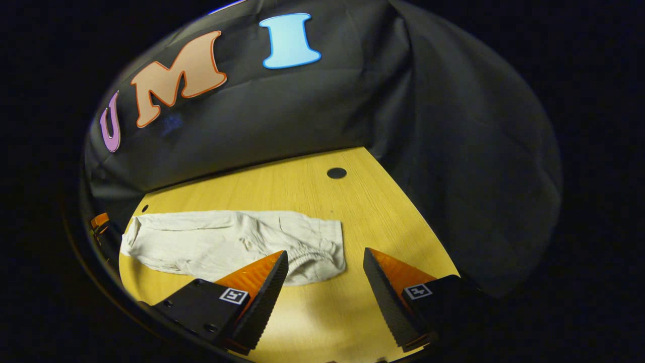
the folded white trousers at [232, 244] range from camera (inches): 10.2
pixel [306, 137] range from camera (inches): 18.9
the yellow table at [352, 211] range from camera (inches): 13.1
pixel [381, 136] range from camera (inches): 21.4
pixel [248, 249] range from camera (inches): 9.9
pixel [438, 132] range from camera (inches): 17.0
